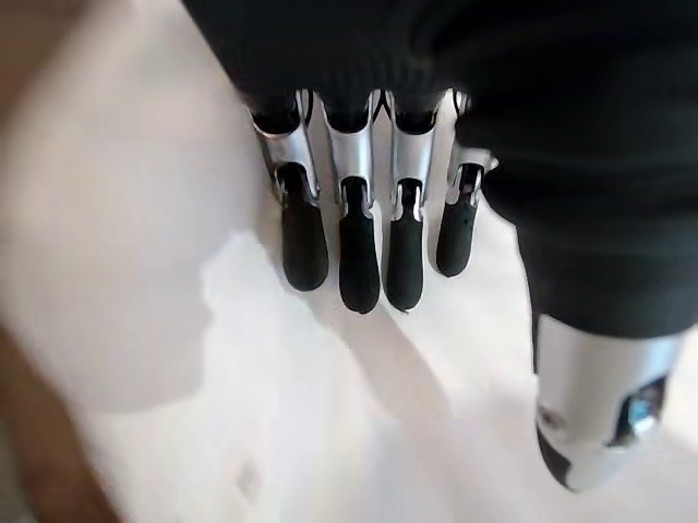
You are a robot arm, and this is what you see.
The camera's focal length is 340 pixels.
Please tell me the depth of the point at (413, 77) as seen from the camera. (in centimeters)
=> roughly 6.3cm
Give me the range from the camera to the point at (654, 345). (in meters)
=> roughly 0.065m
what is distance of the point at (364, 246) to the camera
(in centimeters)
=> roughly 14.6cm
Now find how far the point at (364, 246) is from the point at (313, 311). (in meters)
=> roughly 0.036m
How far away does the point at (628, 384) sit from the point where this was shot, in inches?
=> roughly 2.8in
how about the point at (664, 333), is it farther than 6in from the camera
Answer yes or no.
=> no
